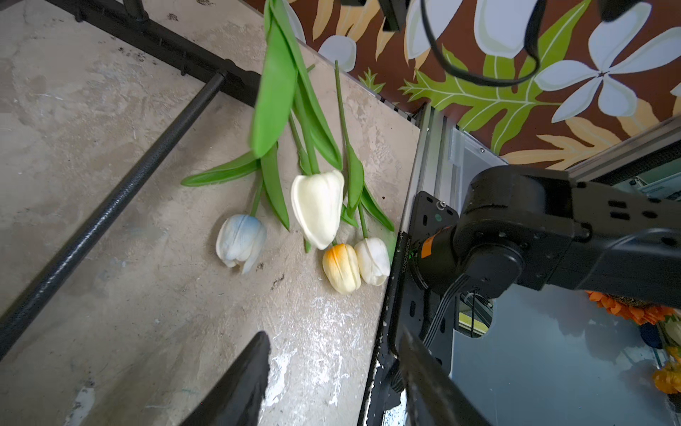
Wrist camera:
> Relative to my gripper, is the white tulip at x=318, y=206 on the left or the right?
left
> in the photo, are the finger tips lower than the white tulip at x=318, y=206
yes
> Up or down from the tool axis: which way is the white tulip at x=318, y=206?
up
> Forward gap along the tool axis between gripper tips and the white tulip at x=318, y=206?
7.3 cm
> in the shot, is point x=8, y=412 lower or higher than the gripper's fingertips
lower
